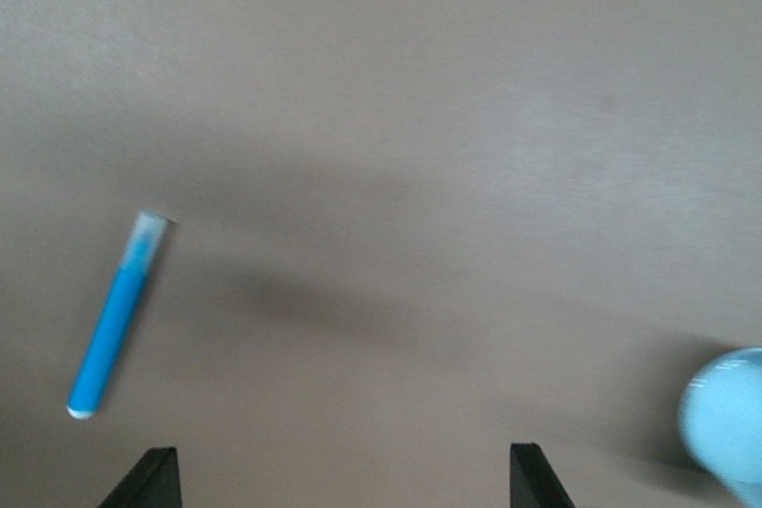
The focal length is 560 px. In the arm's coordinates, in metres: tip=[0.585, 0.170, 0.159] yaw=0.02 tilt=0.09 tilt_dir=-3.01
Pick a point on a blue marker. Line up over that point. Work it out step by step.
Blue marker: pixel (144, 240)
Going straight down, the gripper lands at: (384, 319)
Offset right in the picture ≈ -0.137 m
Offset up in the picture ≈ 0.047 m
Picture right, in the arm's axes = (cos(yaw), sin(yaw)) = (cos(0.02), sin(0.02)) = (1.000, 0.020)
Picture up, in the arm's axes = (-sin(yaw), cos(yaw)) = (-0.020, 1.000)
Move = offset right · picture right + offset up · picture up = -0.137 · (1.000, 0.020) + 0.047 · (-0.020, 1.000) = (-0.138, 0.044) m
Target = tip + move = (0.585, 0.170) + (-0.138, 0.044) = (0.447, 0.214) m
Distance to move = √((-0.138)² + 0.044²) = 0.145 m
Lined up already (within 0.02 m)? 0.145 ≥ 0.02, so no
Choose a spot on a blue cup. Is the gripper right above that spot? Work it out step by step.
Blue cup: pixel (761, 414)
Going straight down, the gripper lands at: (384, 319)
Offset right in the picture ≈ 0.210 m
Offset up in the picture ≈ -0.053 m
Picture right, in the arm's axes = (cos(yaw), sin(yaw)) = (cos(0.02), sin(0.02)) = (1.000, 0.020)
Picture up, in the arm's axes = (-sin(yaw), cos(yaw)) = (-0.020, 1.000)
Move = offset right · picture right + offset up · picture up = 0.210 · (1.000, 0.020) + (-0.053) · (-0.020, 1.000) = (0.211, -0.049) m
Target = tip + move = (0.585, 0.170) + (0.211, -0.049) = (0.796, 0.121) m
Distance to move = √(0.211² + (-0.049)²) = 0.217 m
Lined up (within 0.02 m)? 0.217 ≥ 0.02, so no
